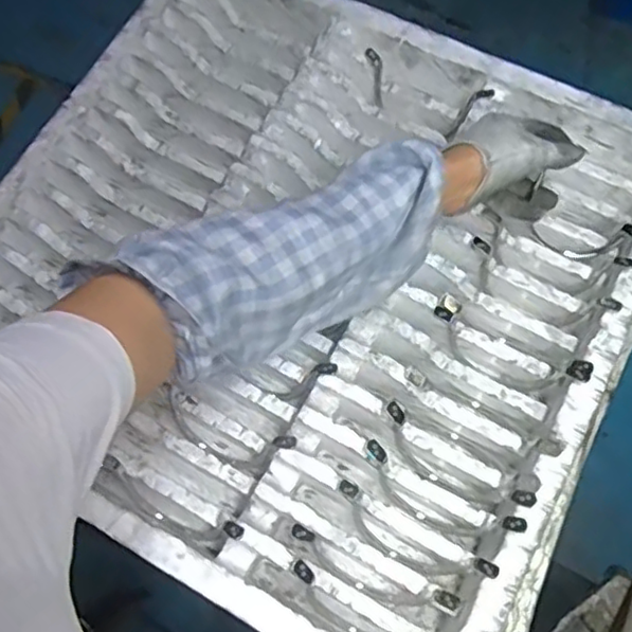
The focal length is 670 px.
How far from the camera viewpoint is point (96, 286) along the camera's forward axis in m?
0.391

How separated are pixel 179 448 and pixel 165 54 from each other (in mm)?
396

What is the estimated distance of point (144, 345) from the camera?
399 millimetres

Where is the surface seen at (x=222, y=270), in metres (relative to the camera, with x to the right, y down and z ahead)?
(-0.055, -0.027, 0.396)

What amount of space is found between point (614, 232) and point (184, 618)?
1044 mm

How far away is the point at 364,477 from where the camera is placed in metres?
0.577

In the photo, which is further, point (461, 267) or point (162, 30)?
point (162, 30)

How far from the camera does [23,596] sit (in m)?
0.240

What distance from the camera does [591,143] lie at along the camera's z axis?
25.95 inches

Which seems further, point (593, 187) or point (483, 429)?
point (593, 187)

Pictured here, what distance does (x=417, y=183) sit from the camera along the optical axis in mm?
487

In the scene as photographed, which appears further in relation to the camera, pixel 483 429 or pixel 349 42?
pixel 349 42

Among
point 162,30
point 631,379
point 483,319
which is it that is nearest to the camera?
point 483,319

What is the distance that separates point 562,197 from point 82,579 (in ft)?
3.375

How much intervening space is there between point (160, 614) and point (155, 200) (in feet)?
2.982

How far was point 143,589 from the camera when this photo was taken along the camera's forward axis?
122.6cm

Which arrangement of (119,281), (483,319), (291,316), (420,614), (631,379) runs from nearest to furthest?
(119,281) → (291,316) → (420,614) → (483,319) → (631,379)

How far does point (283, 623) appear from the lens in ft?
1.555

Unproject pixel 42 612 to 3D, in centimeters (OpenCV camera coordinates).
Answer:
(-10.4, 11.3, 24.7)

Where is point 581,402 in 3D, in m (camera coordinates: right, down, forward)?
(0.207, 0.068, 0.538)

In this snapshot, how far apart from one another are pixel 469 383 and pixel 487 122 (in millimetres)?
217

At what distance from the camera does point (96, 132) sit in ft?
2.140

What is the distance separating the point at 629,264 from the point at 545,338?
90 mm
